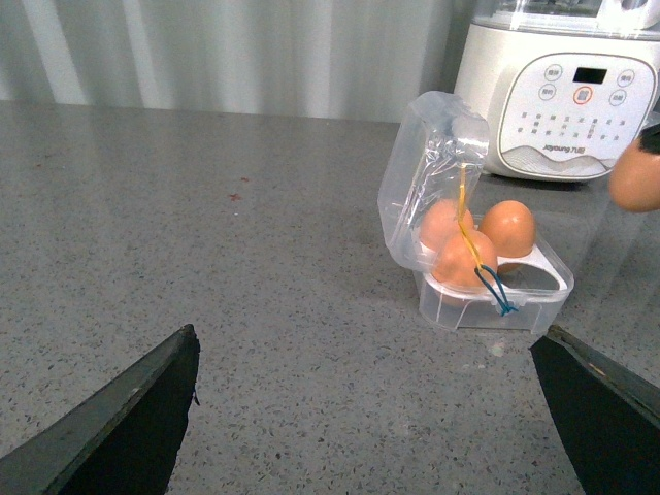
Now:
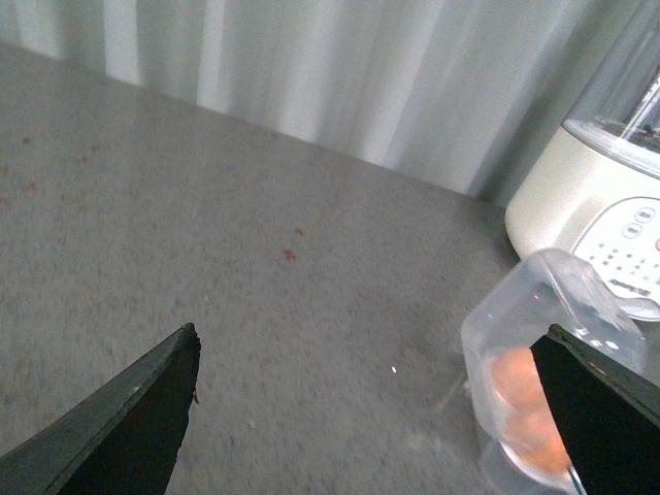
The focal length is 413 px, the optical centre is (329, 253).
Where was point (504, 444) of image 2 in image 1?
[425, 276]
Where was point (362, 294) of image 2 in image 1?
[306, 212]
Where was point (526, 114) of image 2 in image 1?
[446, 28]
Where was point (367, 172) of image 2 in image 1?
[314, 126]
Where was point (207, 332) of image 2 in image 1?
[157, 263]
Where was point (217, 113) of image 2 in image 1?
[162, 111]
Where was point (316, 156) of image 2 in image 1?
[262, 123]
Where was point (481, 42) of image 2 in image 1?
out of view
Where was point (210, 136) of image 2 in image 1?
[158, 128]
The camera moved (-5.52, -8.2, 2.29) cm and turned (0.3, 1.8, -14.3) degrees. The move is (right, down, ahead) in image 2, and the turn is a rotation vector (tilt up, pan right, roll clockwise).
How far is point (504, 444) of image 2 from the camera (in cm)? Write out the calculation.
In image 1: (425, 276)
Lens distortion: small
Without the rotation = (425, 276) rotated by (-0.3, -1.8, 14.3) degrees = (403, 299)
Parallax in y = 299 - 444 = -145 px
Pixels from centre = 299 - 253 = 46 px
Depth = (focal length * move down - pixels from centre * move ahead) / parallax = (413 * (-8.2) - 46 * 2.29) / (-145) = (-3386.6 - 105.34) / (-145) = -3491.94 / (-145) = 24.1 cm
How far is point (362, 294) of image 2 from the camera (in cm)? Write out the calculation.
In image 1: (306, 212)
Lens distortion: small
Without the rotation = (306, 212) rotated by (-0.3, -1.8, 14.3) degrees = (304, 208)
Parallax in y = 208 - 294 = -86 px
Pixels from centre = 208 - 253 = -45 px
Depth = (focal length * move down - pixels from centre * move ahead) / parallax = (413 * (-8.2) - (-45) * 2.29) / (-86) = (-3386.6 - (-103.05)) / (-86) = -3283.55 / (-86) = 38.2 cm
